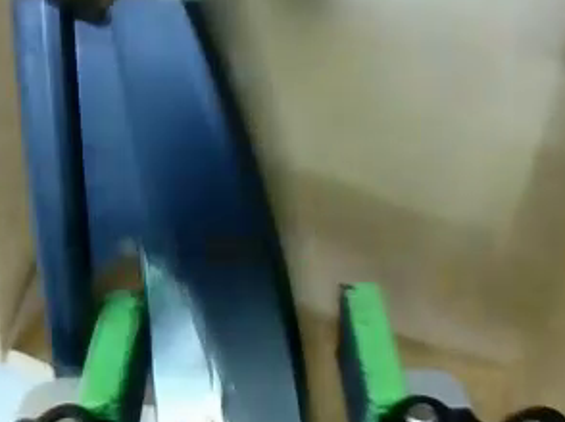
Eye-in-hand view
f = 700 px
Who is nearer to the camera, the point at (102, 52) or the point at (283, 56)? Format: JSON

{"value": "point at (102, 52)"}

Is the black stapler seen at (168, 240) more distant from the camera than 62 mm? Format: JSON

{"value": true}

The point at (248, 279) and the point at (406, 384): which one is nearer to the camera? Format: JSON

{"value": "point at (406, 384)"}

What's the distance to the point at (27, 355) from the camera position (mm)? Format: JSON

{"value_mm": 227}

